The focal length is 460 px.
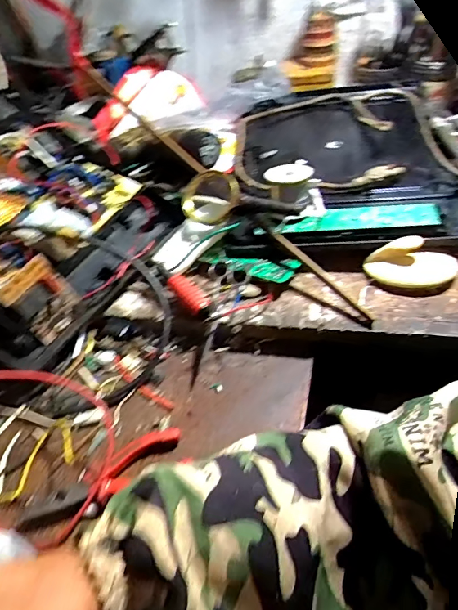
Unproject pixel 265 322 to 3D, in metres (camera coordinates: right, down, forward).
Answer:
(0.039, 0.019, 0.490)

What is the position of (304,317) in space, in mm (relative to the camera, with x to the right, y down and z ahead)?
(81, 14, 489)

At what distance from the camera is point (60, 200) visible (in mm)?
539

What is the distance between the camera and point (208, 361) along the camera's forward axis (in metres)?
0.496

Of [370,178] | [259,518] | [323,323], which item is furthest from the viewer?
[370,178]

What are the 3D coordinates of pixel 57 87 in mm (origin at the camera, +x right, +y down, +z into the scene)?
(-294, -373, 787)

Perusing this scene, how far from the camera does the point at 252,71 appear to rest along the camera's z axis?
2.909ft

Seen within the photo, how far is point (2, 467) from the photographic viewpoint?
41.9 centimetres

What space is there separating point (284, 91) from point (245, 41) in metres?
0.240

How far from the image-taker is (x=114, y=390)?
478 millimetres

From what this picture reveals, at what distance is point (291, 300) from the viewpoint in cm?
50.9

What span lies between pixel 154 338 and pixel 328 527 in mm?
283

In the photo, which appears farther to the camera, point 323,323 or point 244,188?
point 244,188

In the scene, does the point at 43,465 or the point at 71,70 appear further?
the point at 71,70

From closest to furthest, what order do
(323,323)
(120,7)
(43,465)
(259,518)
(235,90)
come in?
1. (259,518)
2. (43,465)
3. (323,323)
4. (235,90)
5. (120,7)

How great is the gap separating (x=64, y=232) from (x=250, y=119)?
1.327 feet

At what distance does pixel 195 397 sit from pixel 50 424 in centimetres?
14.0

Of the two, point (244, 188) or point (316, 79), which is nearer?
point (244, 188)

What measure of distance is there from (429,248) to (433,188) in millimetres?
117

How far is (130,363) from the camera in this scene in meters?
0.495

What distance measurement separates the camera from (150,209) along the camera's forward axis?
1.887ft

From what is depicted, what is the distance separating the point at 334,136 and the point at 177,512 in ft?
2.233

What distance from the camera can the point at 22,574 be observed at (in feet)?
0.751
